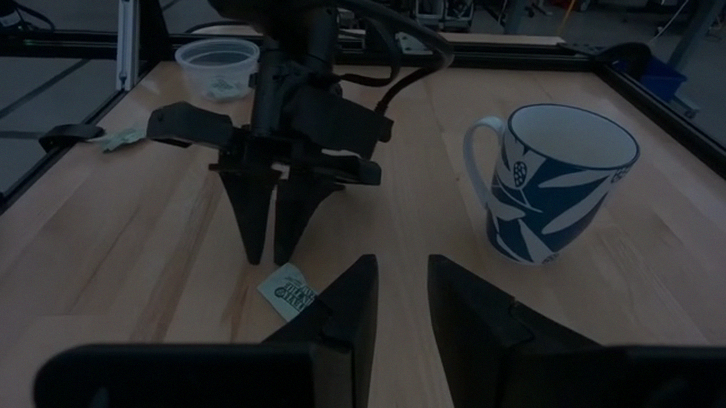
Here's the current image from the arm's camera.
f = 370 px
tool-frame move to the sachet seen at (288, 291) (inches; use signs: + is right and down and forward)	-2.6, 3.8, 5.2
